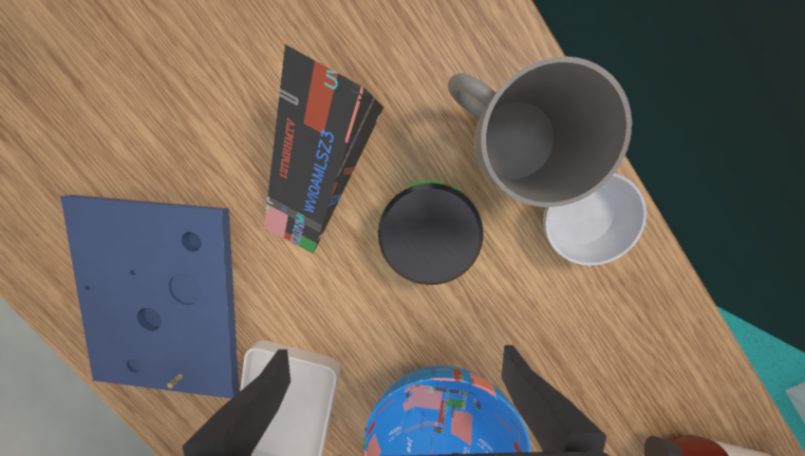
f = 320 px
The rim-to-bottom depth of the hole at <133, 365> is 0.4 centimeters.
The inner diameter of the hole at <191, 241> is 1.9 centimeters.
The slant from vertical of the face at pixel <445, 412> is 90°.
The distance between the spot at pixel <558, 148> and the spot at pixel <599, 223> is 7.5 centimeters.
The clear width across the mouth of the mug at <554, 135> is 7.6 centimeters.
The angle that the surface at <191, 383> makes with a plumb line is 90°.
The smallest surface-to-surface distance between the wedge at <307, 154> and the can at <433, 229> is 4.1 centimeters.
